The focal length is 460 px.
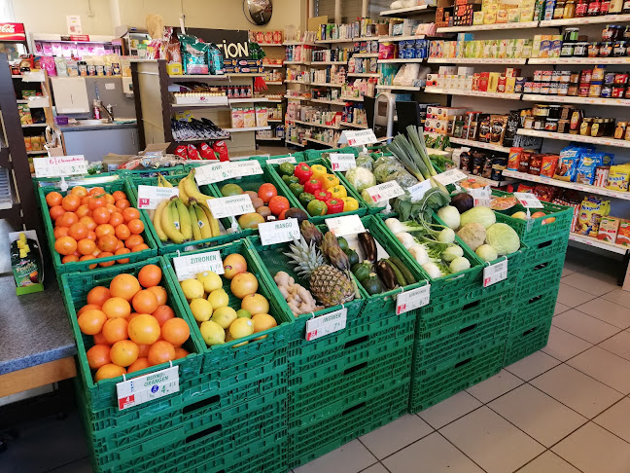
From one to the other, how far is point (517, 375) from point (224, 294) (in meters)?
2.15

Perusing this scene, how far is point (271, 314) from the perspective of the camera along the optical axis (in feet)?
6.54

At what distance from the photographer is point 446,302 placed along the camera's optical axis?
244 centimetres

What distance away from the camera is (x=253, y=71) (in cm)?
652

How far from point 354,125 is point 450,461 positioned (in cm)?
701

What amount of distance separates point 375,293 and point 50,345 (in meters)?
1.38

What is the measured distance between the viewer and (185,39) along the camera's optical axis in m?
5.00

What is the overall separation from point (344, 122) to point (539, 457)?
720 centimetres

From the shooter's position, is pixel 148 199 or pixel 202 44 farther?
pixel 202 44

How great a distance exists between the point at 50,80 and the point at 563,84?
687cm

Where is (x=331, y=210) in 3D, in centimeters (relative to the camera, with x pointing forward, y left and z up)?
(256, -9, 14)

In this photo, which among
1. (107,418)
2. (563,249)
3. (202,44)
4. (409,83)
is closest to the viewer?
(107,418)

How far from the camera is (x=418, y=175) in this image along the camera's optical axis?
305 centimetres

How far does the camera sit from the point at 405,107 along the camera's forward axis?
4.99 m

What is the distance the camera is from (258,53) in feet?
21.5

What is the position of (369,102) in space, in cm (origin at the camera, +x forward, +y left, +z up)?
(642, -76, 185)

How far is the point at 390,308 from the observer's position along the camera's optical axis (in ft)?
7.23

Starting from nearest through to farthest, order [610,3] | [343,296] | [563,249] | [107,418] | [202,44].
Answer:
[107,418]
[343,296]
[563,249]
[610,3]
[202,44]

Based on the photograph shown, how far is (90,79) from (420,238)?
6.25m

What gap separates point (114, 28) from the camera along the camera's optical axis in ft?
36.5

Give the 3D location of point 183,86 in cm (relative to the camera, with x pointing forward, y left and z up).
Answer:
(527, 150, 171)

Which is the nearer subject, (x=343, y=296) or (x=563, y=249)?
(x=343, y=296)

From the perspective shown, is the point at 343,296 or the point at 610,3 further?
the point at 610,3
